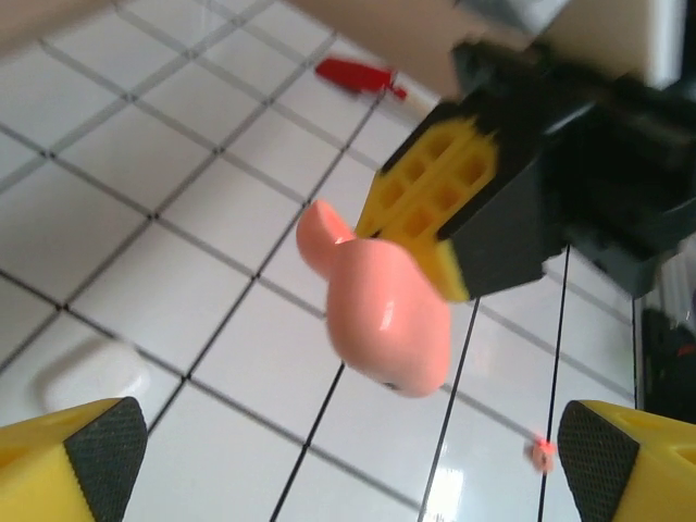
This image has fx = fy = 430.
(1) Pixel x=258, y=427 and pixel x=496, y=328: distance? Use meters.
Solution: about 0.252 metres
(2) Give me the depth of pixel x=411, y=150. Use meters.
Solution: about 0.161 metres
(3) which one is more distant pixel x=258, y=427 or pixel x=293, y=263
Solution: pixel x=293, y=263
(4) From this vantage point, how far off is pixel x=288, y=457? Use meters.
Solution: about 0.305 metres
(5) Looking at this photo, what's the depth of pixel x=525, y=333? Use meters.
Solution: about 0.442 metres
